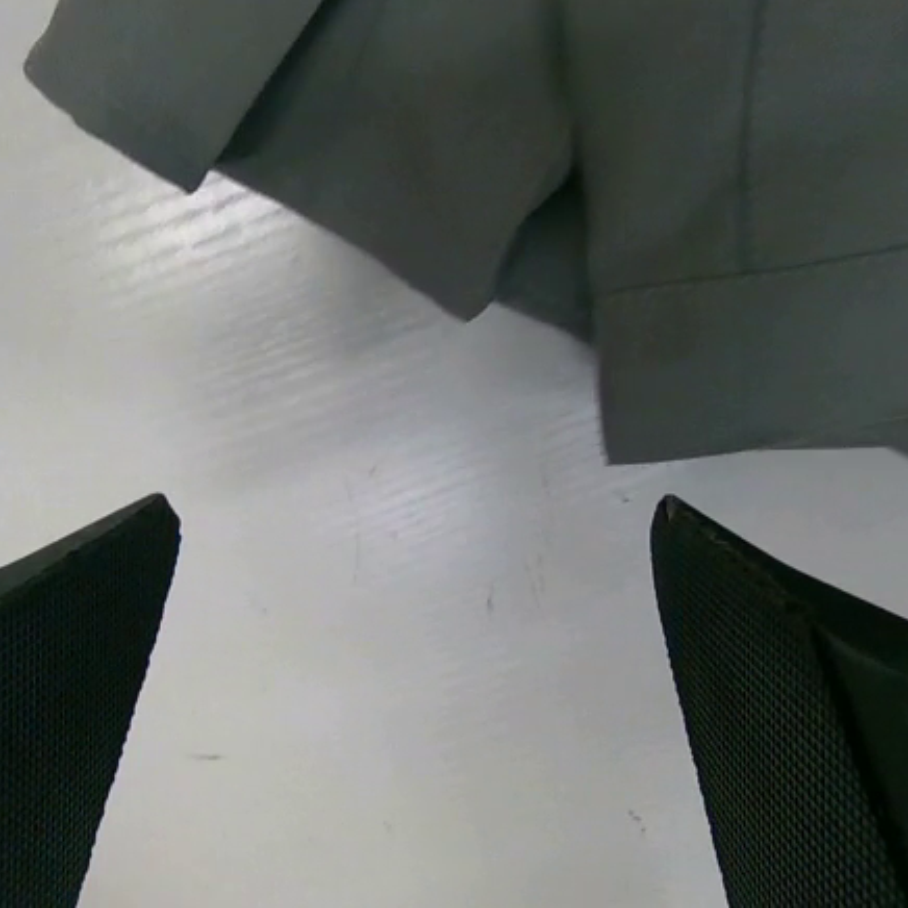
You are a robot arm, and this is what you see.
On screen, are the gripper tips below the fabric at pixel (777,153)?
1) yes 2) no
1) yes
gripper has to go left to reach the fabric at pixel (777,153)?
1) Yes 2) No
2) No
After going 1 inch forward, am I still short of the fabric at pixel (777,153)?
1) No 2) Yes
2) Yes
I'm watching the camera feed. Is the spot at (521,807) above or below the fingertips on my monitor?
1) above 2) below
2) below
